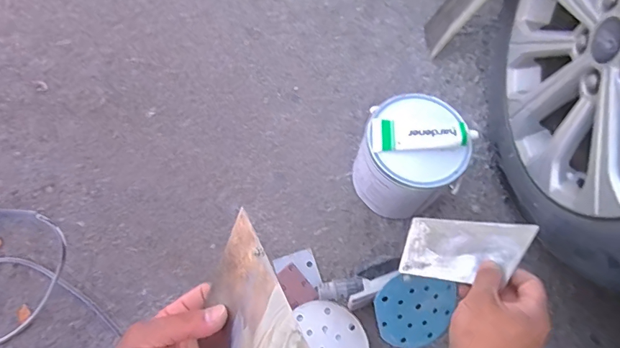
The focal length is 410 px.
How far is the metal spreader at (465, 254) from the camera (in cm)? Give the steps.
Edges: (403, 248), (523, 256)
Real size ≈ 13.8 cm
Apparent size = √((523 − 403)² + (256 − 248)²) = 120 px
Depth = focal length × real size ÷ apparent size = 410 × 13.8 ÷ 120 = 47.1 cm
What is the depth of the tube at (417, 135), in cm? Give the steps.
Edges: (370, 135), (477, 132)
Real size ≈ 15.4 cm
Apparent size = √((477 − 370)² + (135 − 132)²) = 107 px
Depth = focal length × real size ÷ apparent size = 410 × 15.4 ÷ 107 = 59.0 cm
